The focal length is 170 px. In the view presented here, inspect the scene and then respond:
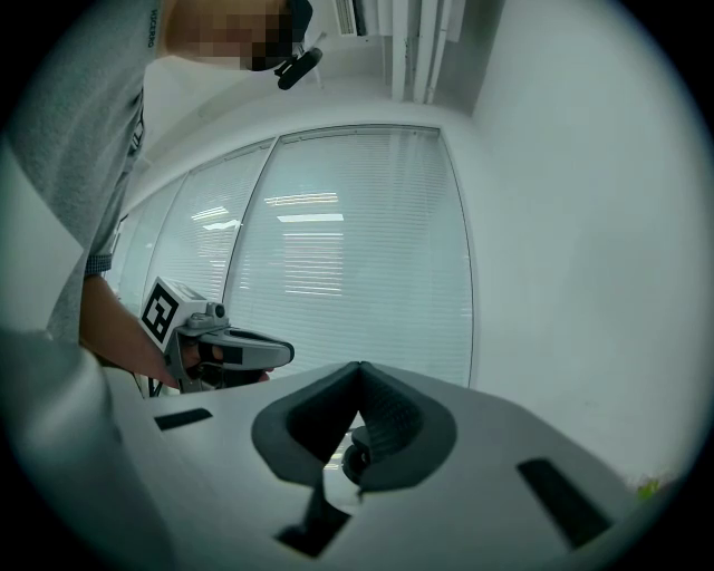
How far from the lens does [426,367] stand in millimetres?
543

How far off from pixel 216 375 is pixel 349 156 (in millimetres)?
1031

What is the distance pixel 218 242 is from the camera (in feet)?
2.467

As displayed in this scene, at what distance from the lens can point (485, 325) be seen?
0.525 metres

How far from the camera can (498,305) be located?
53.2 cm

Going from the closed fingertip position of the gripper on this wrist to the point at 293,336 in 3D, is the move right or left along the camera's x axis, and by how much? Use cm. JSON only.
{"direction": "left", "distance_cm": 24.4}

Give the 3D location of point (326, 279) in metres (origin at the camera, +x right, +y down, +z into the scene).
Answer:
(-0.127, -0.013, 0.649)

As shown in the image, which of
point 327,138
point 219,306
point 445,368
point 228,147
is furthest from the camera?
point 228,147

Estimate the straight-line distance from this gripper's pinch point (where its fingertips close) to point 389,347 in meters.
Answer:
0.512

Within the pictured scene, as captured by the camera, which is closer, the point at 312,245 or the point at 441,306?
the point at 441,306

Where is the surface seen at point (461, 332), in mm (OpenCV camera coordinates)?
(375, 184, 552)

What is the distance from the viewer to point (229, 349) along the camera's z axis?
134 millimetres

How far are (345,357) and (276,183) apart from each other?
945 mm

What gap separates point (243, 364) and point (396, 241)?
24.87 inches

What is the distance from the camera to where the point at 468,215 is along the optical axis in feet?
2.056

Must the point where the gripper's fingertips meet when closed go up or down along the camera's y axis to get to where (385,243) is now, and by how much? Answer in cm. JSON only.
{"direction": "up", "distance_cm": 20.9}

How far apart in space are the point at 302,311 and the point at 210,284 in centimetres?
55.5

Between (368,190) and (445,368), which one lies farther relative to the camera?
(368,190)

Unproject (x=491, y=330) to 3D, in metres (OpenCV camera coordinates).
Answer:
(0.486, 0.176, 0.516)

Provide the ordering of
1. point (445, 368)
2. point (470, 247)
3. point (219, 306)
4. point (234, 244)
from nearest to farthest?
point (219, 306)
point (445, 368)
point (470, 247)
point (234, 244)

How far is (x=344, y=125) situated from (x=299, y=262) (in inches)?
37.26

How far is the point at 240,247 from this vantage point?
28.83 inches

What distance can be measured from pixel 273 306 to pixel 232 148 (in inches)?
54.31

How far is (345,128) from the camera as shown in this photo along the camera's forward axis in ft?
2.784

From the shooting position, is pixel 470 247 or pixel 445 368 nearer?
pixel 445 368

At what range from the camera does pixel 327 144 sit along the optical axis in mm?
843

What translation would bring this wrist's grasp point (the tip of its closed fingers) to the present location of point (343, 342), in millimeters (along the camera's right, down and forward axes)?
(-51, 165, 484)
